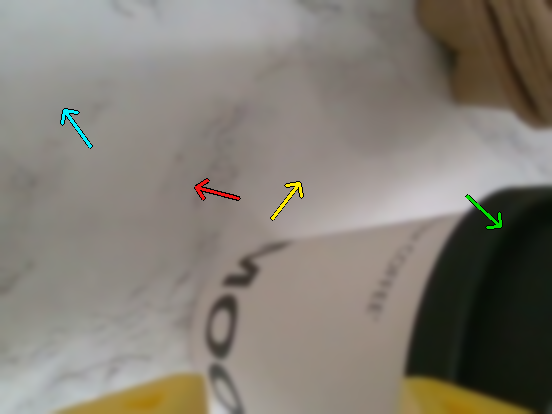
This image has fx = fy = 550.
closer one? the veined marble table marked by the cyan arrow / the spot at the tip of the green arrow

the spot at the tip of the green arrow

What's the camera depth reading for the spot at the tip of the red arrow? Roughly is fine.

19 centimeters

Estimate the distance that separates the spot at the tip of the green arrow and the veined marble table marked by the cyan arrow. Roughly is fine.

13 centimeters

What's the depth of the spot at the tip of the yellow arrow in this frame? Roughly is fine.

22 centimeters

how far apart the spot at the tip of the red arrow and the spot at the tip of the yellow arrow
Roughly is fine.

5 centimeters

